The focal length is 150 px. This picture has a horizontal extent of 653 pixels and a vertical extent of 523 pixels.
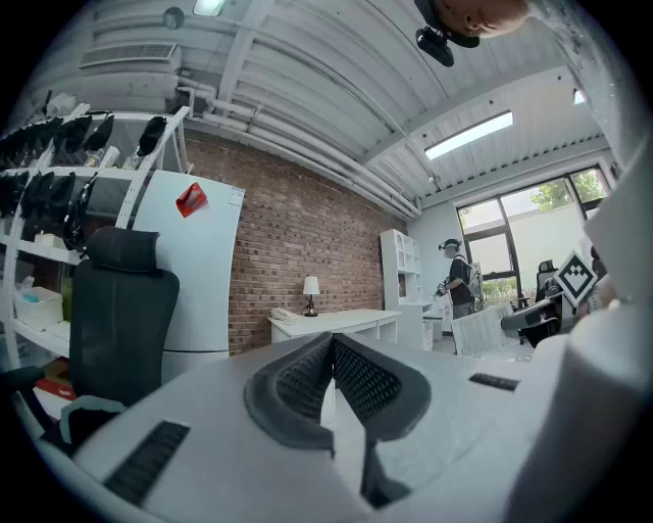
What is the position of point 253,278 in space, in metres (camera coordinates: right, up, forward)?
(-0.652, -0.162, 1.258)

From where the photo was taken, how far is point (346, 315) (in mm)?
1488

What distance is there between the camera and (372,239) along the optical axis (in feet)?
7.783

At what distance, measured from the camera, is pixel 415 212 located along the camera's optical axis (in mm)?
2837

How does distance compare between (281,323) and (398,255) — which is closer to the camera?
(281,323)

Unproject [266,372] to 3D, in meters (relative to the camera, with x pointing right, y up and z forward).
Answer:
(-0.029, -0.053, 0.060)

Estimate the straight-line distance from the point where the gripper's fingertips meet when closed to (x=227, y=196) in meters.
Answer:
0.864

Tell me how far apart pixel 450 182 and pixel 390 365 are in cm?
360.9

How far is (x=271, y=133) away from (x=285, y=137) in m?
0.175

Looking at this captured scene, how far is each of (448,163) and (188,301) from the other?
11.303 ft

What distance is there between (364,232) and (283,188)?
1317mm

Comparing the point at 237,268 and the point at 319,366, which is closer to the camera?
the point at 319,366

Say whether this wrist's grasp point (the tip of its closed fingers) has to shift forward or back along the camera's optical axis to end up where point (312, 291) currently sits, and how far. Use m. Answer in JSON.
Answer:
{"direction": "forward", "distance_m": 1.287}

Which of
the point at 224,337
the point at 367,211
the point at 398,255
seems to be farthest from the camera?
the point at 367,211

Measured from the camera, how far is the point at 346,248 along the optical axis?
6.516ft

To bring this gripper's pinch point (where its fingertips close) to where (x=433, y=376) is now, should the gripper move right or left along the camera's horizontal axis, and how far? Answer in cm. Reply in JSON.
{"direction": "right", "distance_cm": 3.8}

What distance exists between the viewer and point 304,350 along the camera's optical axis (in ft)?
0.271

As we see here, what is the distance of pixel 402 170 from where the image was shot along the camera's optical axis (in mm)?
2202

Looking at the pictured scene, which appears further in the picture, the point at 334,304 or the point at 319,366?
the point at 334,304

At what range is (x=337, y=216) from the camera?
1.982 m

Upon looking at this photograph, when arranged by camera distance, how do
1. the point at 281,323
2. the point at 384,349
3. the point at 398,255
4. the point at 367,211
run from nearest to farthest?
the point at 384,349, the point at 281,323, the point at 398,255, the point at 367,211

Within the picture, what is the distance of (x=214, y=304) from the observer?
1.906 feet

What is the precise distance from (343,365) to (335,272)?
1725 mm

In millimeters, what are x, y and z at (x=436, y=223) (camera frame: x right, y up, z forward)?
(2209, 752, 2743)

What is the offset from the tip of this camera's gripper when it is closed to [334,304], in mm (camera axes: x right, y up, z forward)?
(57, -465, 1614)

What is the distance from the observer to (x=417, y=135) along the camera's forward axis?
1.358 meters

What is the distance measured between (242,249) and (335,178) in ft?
5.215
